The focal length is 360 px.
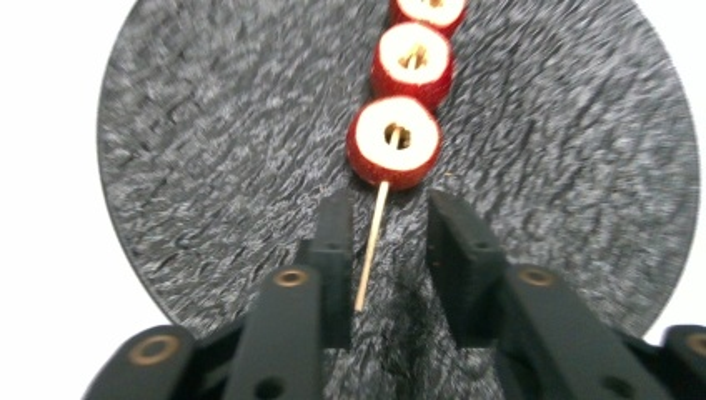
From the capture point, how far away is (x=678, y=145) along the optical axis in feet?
0.427

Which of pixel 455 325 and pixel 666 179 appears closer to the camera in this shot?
pixel 455 325

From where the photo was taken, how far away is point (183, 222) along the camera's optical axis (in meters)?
0.109

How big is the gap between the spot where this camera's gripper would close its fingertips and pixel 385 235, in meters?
0.011

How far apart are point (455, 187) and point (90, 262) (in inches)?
5.11

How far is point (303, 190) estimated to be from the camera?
0.124 m

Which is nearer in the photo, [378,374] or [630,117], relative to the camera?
[378,374]

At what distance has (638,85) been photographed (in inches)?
5.47

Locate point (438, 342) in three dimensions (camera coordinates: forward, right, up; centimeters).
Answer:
(10.7, 2.6, -4.3)

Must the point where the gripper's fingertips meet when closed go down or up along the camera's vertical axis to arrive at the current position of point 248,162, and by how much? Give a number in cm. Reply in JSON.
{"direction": "up", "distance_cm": 1.9}

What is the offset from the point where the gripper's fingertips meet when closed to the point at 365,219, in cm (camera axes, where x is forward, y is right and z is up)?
(1.1, -0.6, 0.0)

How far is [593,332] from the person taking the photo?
54mm

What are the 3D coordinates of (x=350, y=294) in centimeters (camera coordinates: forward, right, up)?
(7.5, 0.0, -2.0)

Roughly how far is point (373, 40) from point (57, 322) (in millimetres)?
150

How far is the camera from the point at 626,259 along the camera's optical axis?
11.9cm

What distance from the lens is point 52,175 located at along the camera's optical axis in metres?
0.129

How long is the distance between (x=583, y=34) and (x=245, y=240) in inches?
6.13

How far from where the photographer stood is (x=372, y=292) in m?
0.113

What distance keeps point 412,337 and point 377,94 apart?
0.273ft

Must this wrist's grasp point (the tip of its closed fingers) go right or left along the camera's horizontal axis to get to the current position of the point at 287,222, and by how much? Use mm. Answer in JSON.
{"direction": "left", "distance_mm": 32}

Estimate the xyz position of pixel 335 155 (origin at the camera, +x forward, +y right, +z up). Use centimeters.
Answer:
(13.0, -0.6, 1.6)

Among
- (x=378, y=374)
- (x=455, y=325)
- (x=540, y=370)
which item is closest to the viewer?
(x=540, y=370)

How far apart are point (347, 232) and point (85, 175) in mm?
110

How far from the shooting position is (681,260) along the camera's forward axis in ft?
0.382

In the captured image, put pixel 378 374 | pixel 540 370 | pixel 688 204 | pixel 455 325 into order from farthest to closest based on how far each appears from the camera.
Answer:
1. pixel 688 204
2. pixel 378 374
3. pixel 455 325
4. pixel 540 370

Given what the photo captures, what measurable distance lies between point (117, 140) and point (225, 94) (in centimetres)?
3.8

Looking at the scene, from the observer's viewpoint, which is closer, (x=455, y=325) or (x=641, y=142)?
(x=455, y=325)
